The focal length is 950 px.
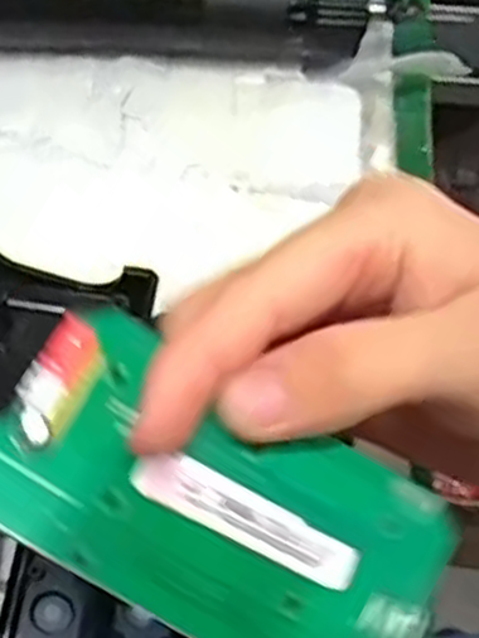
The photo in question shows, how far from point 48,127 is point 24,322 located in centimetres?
8.9

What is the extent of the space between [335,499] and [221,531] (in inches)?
1.07

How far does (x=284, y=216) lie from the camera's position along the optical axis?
1.175 feet

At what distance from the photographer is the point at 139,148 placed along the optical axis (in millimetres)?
366

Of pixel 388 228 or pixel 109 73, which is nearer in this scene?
pixel 388 228

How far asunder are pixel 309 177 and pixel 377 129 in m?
0.039

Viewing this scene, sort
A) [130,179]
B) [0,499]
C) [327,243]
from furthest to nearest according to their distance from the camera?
1. [130,179]
2. [327,243]
3. [0,499]

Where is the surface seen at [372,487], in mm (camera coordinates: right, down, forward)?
(29, 37, 210)

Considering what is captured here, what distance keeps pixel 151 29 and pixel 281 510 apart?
23.5 cm

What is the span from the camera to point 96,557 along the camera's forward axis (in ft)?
0.618

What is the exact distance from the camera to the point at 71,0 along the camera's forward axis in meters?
0.367

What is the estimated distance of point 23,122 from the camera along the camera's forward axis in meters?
0.367

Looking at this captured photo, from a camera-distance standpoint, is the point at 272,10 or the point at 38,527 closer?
the point at 38,527

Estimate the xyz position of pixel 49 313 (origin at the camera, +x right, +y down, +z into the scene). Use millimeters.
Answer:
(-63, -2, 317)

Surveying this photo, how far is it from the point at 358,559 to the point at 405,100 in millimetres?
242

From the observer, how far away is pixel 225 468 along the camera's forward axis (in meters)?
0.204

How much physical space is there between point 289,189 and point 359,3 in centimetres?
7.9

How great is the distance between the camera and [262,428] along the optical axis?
199 mm

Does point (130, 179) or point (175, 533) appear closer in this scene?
point (175, 533)

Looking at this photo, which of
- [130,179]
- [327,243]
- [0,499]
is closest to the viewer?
[0,499]

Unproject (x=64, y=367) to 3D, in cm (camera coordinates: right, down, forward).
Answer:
(-3.6, 1.0, 19.7)

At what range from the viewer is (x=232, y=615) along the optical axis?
19.1 centimetres

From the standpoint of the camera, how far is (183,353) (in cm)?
19.4
